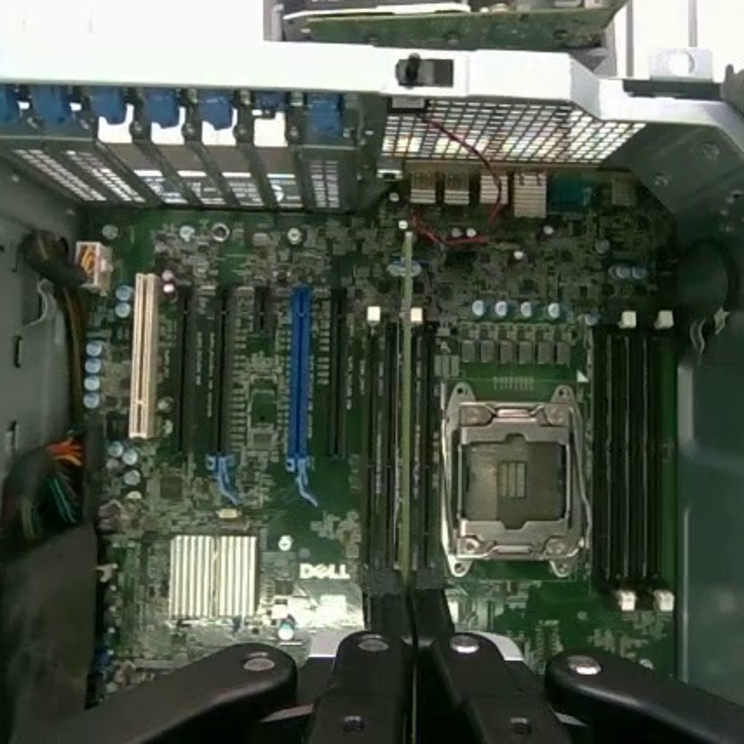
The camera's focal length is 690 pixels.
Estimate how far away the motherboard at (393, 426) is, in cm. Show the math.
Actual span ≈ 30.5 cm
Opposite edges: (108, 438), (672, 415)
Apparent span = √((672 − 108)² + (438 − 415)²) = 564 px
Depth = focal length × actual span / apparent span = 690 × 30.5 / 564 = 37.3 cm
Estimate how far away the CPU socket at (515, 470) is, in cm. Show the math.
Actual span ≈ 8.3 cm
Opposite edges: (515, 403), (515, 560)
Apparent span = 560 − 403 = 157 px
Depth = focal length × actual span / apparent span = 690 × 8.3 / 157 = 36.5 cm
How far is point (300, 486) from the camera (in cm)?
35.2
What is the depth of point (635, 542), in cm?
36.8
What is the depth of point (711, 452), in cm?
34.4
